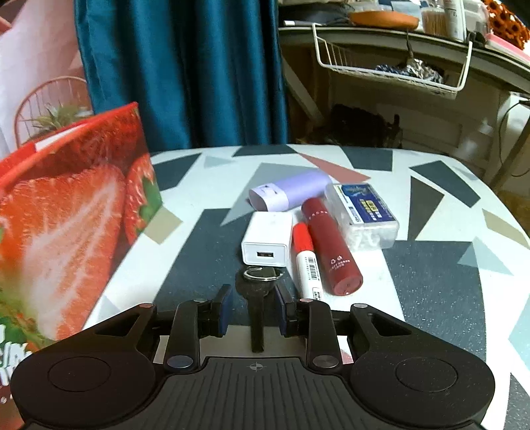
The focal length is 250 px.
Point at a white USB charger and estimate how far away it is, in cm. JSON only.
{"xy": [268, 239], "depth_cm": 18.8}
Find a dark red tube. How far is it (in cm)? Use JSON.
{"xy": [332, 251], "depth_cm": 17.8}
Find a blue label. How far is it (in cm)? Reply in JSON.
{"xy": [363, 215], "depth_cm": 19.8}
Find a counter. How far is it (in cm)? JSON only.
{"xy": [431, 271], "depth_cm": 17.4}
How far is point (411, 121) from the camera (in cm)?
79.7
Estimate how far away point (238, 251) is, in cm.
21.8
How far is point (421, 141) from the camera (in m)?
0.81
